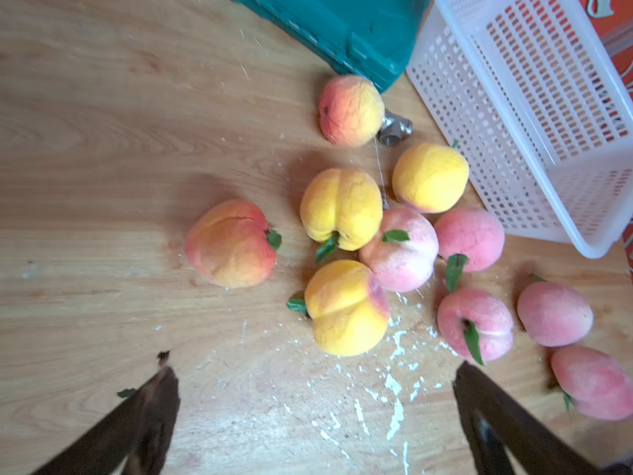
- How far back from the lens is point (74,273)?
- 21 cm
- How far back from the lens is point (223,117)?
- 28 cm
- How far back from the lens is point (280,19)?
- 29 cm
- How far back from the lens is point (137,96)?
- 25 cm
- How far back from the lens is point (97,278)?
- 22 cm
